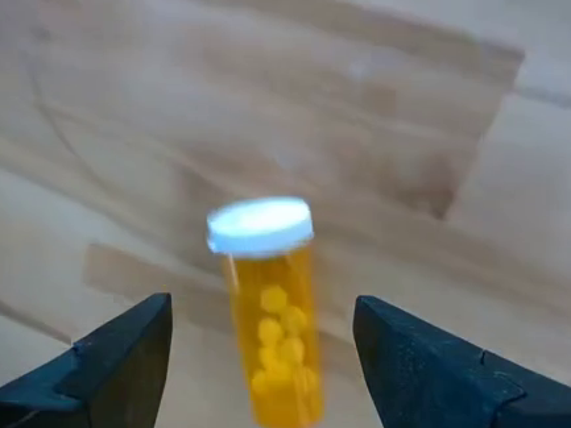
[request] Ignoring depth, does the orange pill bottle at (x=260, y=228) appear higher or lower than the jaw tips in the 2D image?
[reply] Higher.
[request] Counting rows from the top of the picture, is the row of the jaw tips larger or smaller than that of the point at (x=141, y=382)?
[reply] Smaller.
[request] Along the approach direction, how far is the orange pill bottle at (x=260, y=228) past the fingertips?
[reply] Roughly 9 mm.
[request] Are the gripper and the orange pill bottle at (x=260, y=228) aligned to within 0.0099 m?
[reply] no
